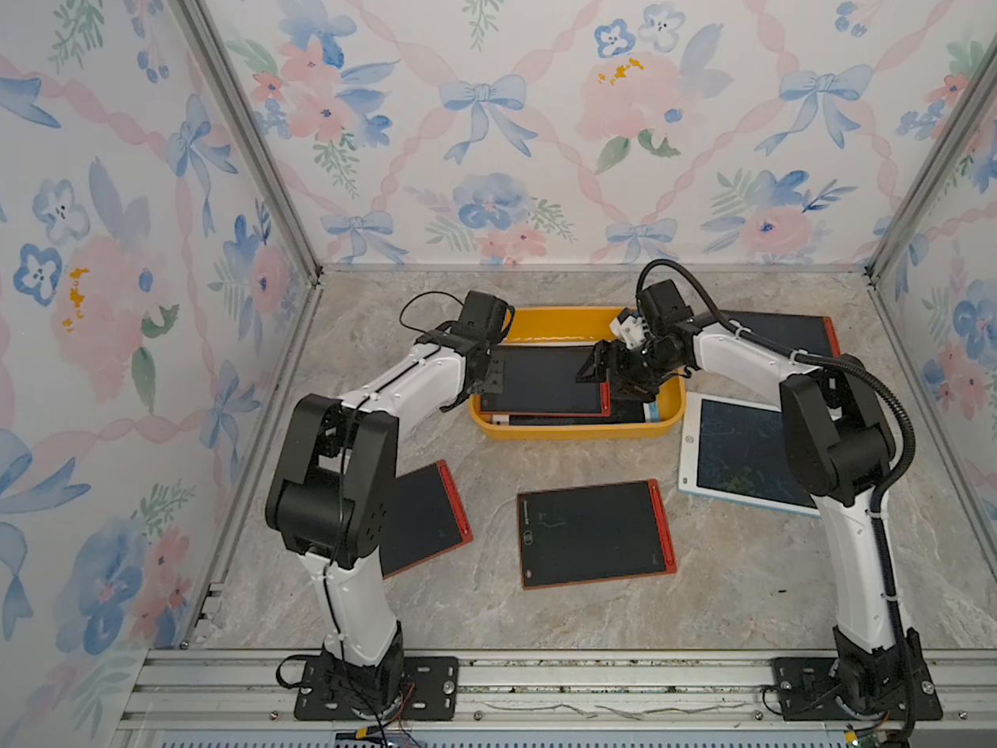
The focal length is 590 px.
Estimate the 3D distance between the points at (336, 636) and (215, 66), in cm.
82.2
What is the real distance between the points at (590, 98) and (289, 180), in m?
0.572
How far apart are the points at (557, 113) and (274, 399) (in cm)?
72.3
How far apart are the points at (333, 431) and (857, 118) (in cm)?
96.5
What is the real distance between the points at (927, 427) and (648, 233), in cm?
60.7
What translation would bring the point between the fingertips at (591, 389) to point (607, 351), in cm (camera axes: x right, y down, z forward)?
2.2, -6.7, -6.1
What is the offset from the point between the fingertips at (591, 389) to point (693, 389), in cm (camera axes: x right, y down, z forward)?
18.3, 0.3, 4.2
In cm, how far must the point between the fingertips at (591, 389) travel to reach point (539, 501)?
20.4
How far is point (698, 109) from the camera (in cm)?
99.6
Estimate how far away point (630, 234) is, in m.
1.211
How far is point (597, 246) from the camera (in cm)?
122.2
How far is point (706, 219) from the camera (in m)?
1.175
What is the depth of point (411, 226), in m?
1.189
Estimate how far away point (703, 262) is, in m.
1.268
